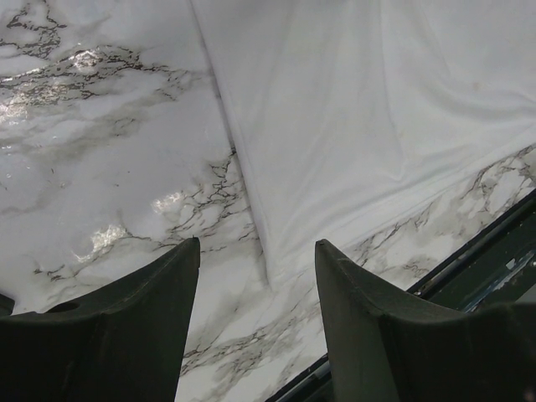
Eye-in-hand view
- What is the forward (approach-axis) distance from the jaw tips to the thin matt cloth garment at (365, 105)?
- Approx. 13.2 cm.
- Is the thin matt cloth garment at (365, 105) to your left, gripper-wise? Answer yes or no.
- No
